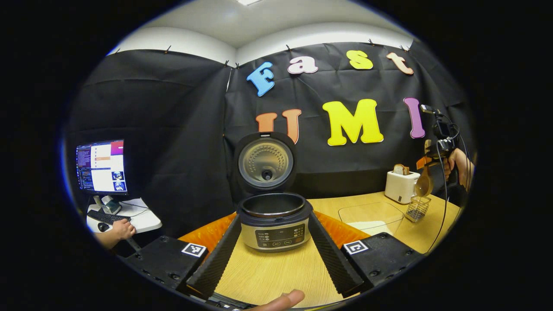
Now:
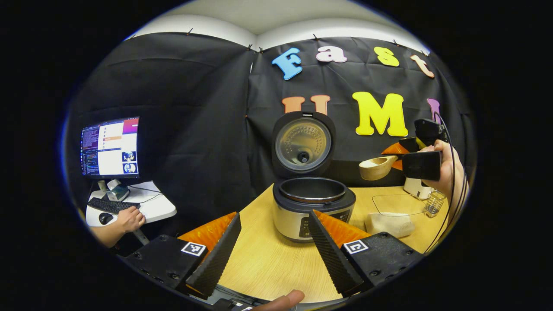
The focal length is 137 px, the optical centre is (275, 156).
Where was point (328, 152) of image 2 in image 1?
[291, 168]
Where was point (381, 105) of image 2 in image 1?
[352, 113]
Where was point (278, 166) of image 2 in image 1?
[245, 184]
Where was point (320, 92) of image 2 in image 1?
[292, 106]
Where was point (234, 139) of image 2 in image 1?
[213, 158]
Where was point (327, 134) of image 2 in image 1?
[287, 152]
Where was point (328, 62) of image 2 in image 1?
[300, 74]
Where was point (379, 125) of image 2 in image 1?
[352, 134]
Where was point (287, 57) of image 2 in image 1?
[261, 72]
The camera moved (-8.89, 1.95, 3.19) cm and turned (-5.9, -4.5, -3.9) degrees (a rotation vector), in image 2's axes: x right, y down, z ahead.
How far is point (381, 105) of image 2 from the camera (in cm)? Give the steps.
Same point in image 1: (352, 113)
Lens distortion: too large to triangulate
Depth by eye ≈ 53.9 cm
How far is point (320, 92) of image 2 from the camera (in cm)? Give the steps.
Same point in image 1: (292, 106)
Lens distortion: too large to triangulate
Depth by eye ≈ 72.9 cm
